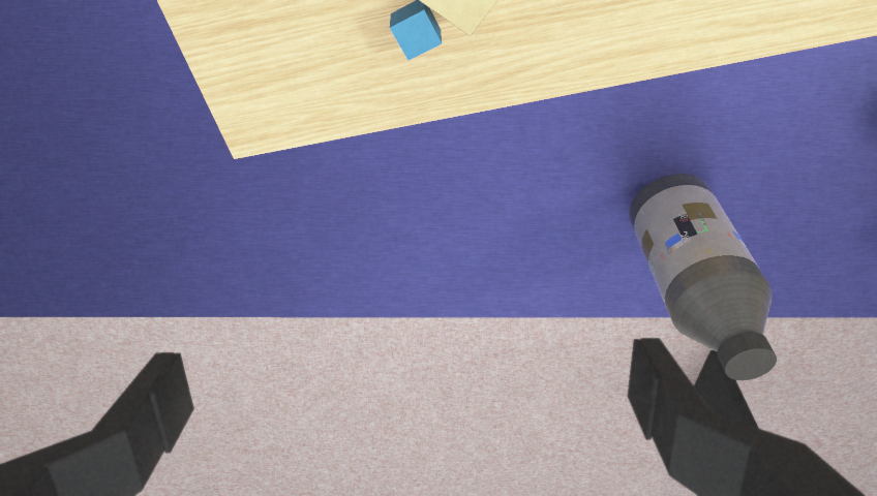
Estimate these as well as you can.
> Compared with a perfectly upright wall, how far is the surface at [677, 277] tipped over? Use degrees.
About 0 degrees
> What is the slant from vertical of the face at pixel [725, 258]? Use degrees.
About 0 degrees
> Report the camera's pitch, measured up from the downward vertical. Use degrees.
About 40 degrees
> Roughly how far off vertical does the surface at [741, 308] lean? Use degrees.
About 31 degrees
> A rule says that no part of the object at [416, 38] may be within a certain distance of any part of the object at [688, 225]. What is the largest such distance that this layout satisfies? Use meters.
About 0.201 m
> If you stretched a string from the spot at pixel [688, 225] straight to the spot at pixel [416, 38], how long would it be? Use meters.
About 0.223 m
